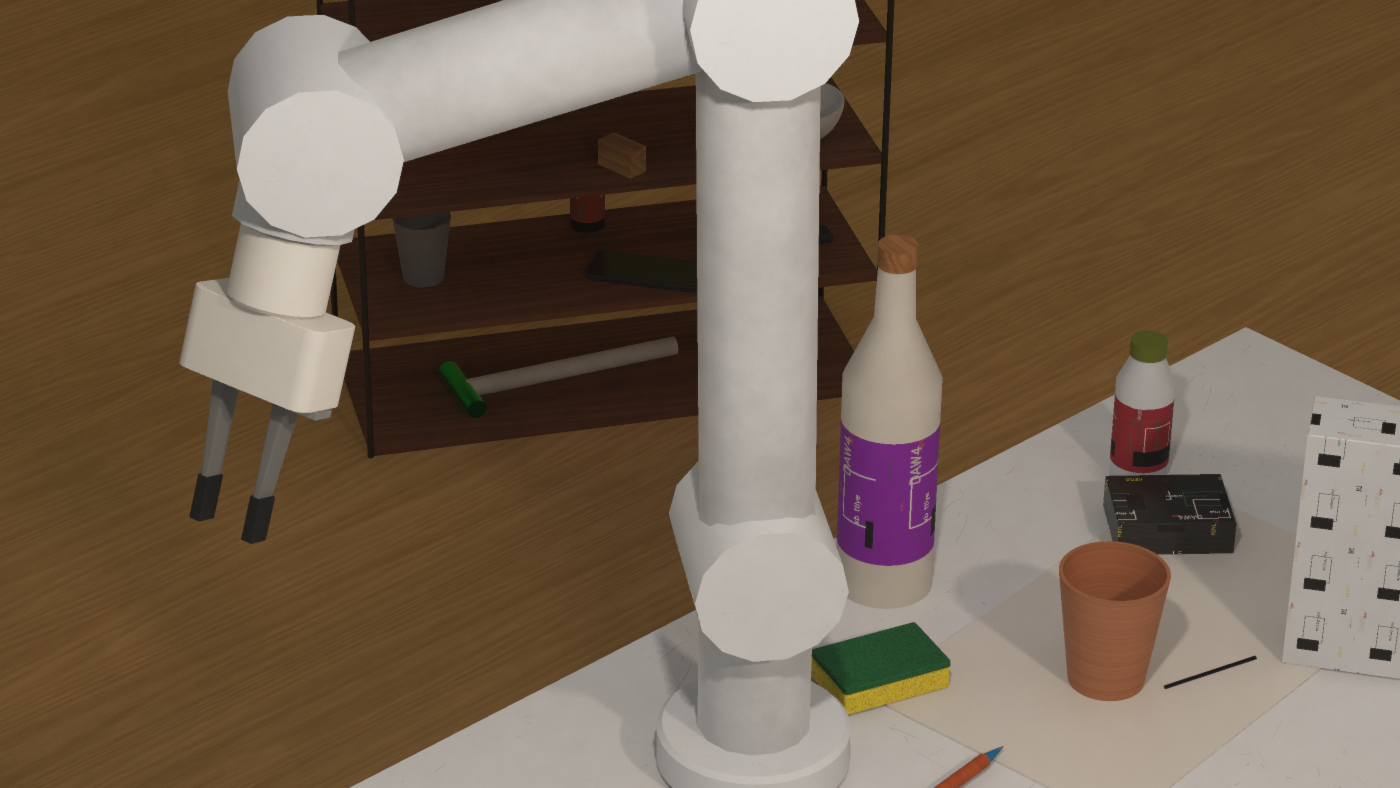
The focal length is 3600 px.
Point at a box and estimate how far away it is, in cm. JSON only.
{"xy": [1170, 513], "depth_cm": 285.7}
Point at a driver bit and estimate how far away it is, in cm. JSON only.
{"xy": [1210, 672], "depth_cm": 271.7}
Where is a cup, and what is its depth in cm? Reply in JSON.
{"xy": [1111, 616], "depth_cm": 263.6}
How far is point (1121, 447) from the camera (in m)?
2.936
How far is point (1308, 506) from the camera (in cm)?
265.8
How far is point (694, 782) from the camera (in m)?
2.565
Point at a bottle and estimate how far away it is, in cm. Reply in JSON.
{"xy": [1143, 409], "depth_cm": 290.9}
